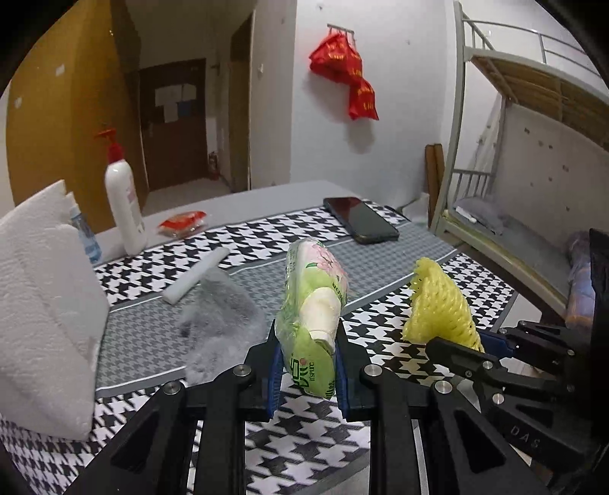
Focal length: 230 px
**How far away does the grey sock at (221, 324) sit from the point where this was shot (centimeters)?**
19.0 centimeters

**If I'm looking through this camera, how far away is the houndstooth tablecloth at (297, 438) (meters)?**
0.129 meters

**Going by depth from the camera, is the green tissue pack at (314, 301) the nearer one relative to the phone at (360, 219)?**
Yes

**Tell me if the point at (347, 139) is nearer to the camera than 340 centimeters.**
Yes

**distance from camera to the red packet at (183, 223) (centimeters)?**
33.6 centimeters

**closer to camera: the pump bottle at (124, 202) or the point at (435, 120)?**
The pump bottle at (124, 202)

